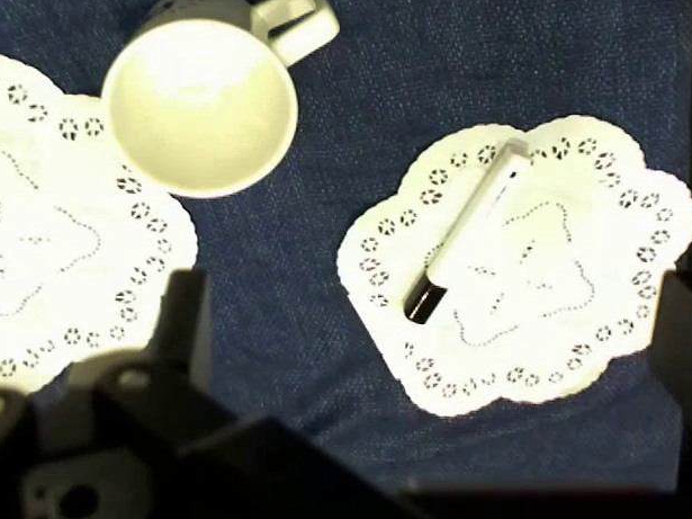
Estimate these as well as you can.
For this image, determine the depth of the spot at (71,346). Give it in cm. 57.7 cm
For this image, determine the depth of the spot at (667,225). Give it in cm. 57.5 cm
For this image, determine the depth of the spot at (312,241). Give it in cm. 54.7 cm
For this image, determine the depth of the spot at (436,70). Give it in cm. 48.7 cm
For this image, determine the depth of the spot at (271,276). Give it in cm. 56.1 cm
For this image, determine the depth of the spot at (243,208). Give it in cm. 52.6 cm
